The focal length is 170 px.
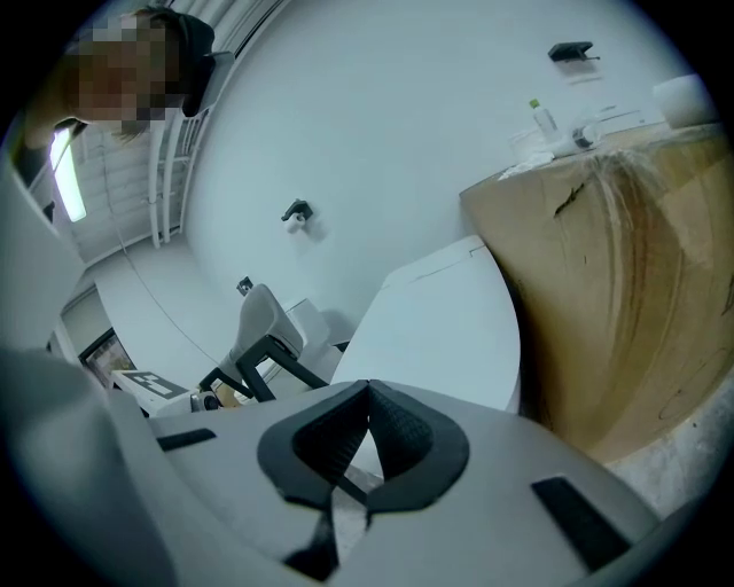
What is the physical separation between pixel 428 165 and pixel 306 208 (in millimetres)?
716

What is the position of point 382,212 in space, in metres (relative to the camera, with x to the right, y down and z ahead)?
(0.069, -0.422, 0.830)

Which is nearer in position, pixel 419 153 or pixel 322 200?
pixel 419 153

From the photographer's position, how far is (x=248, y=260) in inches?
56.25

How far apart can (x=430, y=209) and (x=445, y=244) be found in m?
0.187

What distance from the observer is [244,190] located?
3.472 ft

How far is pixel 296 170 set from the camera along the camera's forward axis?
2.814 feet

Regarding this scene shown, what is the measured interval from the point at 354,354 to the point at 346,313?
35.37 inches

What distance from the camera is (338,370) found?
0.366 m

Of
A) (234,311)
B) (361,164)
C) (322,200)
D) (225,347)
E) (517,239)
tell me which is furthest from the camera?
(234,311)

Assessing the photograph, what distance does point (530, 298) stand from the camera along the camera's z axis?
0.745 ft

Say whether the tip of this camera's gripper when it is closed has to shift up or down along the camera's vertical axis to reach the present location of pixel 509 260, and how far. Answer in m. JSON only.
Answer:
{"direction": "up", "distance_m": 0.122}

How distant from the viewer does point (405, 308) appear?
43.5 centimetres

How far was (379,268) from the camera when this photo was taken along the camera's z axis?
1000mm

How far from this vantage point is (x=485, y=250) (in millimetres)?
419

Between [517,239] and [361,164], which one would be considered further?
[361,164]

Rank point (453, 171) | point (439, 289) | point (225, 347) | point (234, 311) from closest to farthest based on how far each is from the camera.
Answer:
1. point (439, 289)
2. point (453, 171)
3. point (225, 347)
4. point (234, 311)

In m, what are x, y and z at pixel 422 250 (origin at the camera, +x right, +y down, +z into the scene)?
(0.276, -0.232, 0.855)

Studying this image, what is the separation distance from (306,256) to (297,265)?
0.130 metres

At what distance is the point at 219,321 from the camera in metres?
1.974

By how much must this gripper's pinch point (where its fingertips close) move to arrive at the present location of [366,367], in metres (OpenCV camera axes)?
(0.002, 0.090, 0.221)

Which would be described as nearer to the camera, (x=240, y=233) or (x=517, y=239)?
(x=517, y=239)

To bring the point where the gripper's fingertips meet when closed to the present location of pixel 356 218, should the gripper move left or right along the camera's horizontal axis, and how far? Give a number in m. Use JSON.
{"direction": "left", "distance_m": 0.063}

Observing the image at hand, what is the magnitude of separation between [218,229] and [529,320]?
2.318 metres

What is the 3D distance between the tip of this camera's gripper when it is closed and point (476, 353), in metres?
0.184

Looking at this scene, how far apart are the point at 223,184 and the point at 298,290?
1.217 meters

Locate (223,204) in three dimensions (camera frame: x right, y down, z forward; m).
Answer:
(-1.355, -0.846, 1.214)
